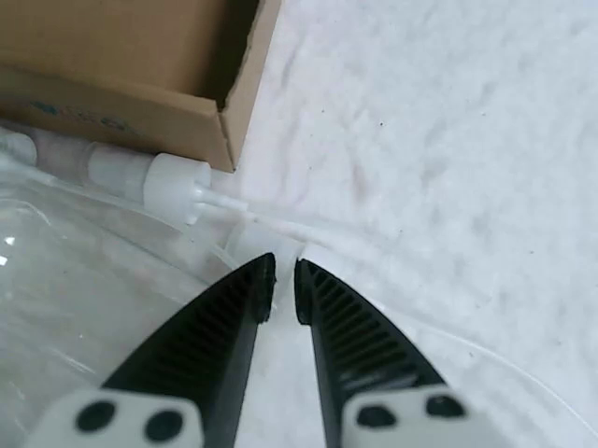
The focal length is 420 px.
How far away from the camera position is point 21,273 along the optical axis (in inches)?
6.19

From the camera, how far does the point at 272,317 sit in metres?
0.161

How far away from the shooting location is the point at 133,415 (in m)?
0.072

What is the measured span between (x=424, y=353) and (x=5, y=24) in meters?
0.221

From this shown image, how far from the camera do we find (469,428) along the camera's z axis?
0.240 feet

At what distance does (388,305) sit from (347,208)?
1.66 inches

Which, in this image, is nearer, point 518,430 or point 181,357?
point 181,357

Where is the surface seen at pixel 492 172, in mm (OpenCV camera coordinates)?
(80, -22, 181)

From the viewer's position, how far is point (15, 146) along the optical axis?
0.513 ft

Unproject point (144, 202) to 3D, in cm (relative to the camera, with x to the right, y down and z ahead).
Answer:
(-6.0, -0.8, 15.6)

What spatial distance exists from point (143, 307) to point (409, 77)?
0.149m

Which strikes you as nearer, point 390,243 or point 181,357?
point 181,357

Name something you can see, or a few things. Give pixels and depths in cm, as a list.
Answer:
- tabletop (420, 140): 18.2 cm

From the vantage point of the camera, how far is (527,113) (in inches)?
7.43

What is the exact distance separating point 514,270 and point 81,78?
0.167 meters

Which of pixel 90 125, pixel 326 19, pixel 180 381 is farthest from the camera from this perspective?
pixel 326 19

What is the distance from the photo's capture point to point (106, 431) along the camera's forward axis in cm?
6.9

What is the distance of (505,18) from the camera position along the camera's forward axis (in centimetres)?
19.9
